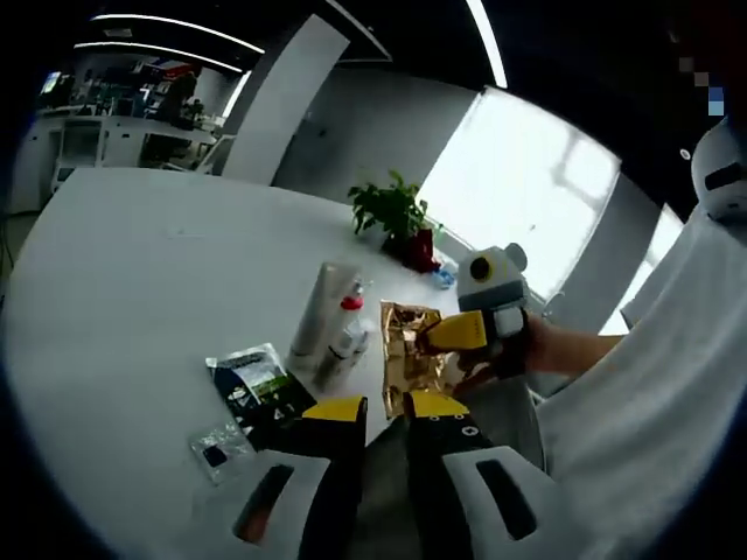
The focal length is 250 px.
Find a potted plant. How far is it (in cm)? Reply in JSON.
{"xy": [390, 209], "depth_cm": 103.3}
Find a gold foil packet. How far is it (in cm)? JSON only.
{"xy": [411, 370], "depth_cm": 14.3}
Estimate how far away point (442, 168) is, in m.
2.366
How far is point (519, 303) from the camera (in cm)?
22.4
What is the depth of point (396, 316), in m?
0.153
